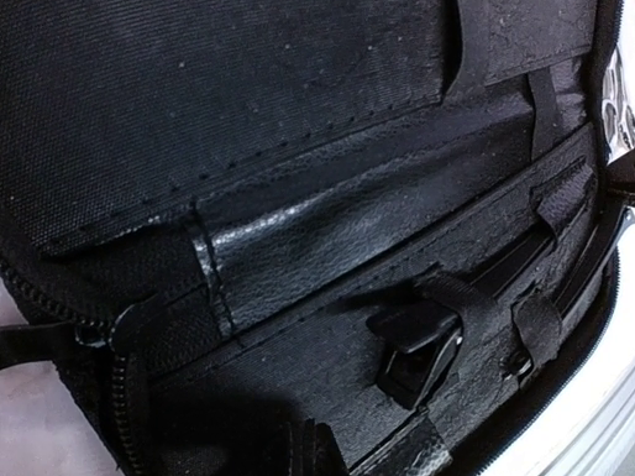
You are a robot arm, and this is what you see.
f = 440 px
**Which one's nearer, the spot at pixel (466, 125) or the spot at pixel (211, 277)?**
spot at pixel (211, 277)

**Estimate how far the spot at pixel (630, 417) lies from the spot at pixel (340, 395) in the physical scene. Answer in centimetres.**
35.9

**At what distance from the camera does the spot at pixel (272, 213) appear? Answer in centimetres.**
8.3

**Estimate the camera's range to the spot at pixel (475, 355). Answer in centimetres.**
13.0

